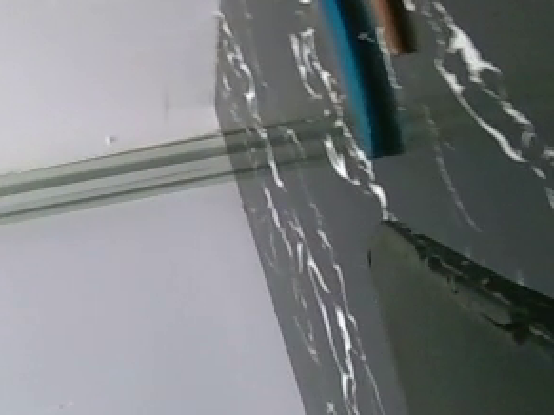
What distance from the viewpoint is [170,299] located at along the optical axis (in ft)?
1.893

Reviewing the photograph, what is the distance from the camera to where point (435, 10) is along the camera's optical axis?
0.213 metres

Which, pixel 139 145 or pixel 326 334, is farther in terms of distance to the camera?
pixel 139 145

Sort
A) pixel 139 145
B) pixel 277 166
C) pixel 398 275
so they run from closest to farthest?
pixel 398 275 → pixel 277 166 → pixel 139 145

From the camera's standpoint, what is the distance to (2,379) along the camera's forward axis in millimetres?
534

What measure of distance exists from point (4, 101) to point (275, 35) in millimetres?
241

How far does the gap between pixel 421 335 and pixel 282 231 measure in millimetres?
321

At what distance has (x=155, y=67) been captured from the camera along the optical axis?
21.17 inches

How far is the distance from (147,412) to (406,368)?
0.429 m

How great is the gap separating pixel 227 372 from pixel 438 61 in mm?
381

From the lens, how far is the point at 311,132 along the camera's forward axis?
0.355 metres

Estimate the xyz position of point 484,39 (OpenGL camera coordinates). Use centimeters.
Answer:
(5.2, 4.3, -19.3)

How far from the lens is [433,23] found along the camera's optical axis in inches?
8.51

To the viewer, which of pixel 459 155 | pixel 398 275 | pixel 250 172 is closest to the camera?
pixel 398 275

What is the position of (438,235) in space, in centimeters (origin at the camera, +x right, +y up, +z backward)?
(5.0, -0.8, -24.5)

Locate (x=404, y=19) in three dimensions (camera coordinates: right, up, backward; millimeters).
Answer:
(39, 58, -233)

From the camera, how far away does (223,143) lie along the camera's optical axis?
625 mm

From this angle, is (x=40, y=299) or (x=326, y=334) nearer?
(x=326, y=334)

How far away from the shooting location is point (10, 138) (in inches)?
21.76

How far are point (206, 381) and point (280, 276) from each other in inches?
4.63

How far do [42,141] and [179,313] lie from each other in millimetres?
172

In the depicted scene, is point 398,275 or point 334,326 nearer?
point 398,275

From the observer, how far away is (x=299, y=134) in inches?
14.68
